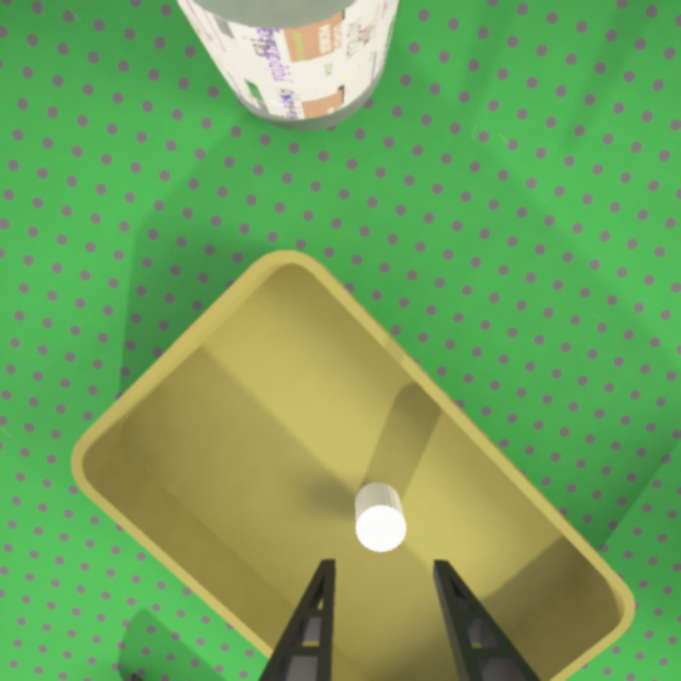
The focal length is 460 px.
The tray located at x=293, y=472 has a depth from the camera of 18.6 cm.
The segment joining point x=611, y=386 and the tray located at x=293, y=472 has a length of 13.1 cm.
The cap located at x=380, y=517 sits 16.9 cm from the camera.
